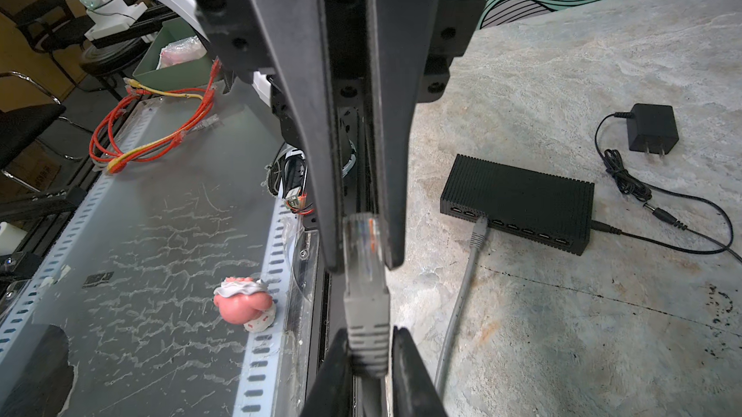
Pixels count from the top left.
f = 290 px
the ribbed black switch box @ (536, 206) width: 7 cm
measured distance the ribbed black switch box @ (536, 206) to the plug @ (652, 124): 17 cm
